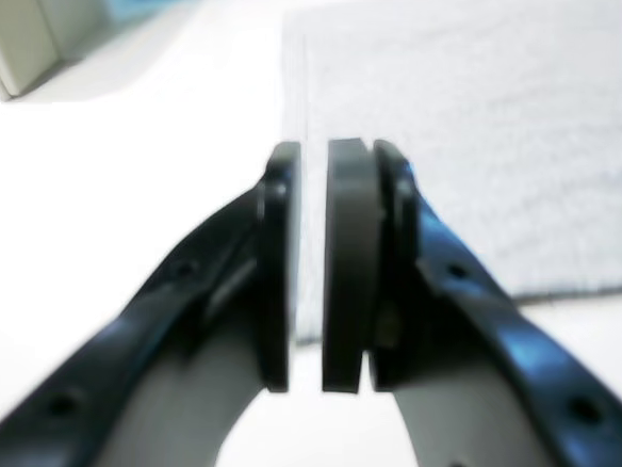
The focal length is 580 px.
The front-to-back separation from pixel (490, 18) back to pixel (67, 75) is 3.5 in.
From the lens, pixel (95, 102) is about 19.8 in away.
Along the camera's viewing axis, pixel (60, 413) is 2.5 in out.
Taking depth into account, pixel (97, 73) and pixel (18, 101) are 3.0 in apart.
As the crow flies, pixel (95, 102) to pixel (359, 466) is 16.6 in.
